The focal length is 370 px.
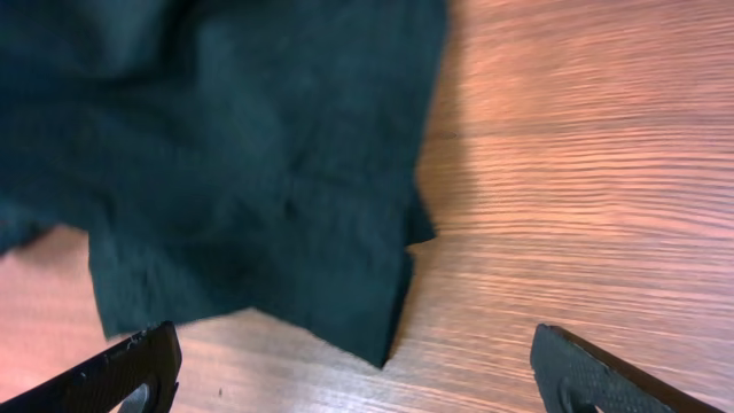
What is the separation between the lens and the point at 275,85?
0.245 meters

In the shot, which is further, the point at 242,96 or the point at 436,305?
the point at 242,96

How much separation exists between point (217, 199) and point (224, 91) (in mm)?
77

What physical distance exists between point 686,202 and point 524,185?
66 millimetres

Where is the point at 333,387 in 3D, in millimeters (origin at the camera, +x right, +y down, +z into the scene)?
(-18, 109, 223)

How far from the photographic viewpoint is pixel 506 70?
0.195 m

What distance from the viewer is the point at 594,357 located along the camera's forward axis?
0.239 feet

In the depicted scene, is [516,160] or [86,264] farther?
[86,264]

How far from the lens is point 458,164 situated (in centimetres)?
20.2

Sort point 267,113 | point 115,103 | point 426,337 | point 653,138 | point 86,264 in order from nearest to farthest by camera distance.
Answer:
point 653,138
point 426,337
point 267,113
point 115,103
point 86,264

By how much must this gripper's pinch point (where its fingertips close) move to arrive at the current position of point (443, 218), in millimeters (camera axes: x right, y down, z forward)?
(44, -28, 108)

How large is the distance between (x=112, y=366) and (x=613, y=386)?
0.304 feet

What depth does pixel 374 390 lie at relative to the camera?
8.37 inches

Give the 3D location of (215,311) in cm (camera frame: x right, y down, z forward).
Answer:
(-10.3, 7.4, 25.7)

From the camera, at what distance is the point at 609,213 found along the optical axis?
17.3 cm

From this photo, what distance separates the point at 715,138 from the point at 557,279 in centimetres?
8.9

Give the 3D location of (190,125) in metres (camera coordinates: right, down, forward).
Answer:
(-0.129, -0.059, 0.276)

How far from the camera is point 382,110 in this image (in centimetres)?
22.0

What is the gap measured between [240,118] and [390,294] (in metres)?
0.155

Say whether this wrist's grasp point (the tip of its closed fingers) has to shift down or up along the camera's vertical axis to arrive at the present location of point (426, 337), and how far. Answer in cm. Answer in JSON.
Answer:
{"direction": "down", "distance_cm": 3.8}

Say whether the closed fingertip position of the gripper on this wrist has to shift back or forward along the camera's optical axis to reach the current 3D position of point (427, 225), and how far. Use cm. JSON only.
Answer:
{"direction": "forward", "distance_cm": 11.1}

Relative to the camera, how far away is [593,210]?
0.176 m

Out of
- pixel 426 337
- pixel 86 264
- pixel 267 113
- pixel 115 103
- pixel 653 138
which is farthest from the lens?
pixel 86 264

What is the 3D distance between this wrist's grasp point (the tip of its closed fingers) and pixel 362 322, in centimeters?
12.7

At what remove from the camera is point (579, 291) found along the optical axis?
0.176 metres

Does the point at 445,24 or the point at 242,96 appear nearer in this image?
the point at 445,24

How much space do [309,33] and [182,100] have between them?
11.3 cm
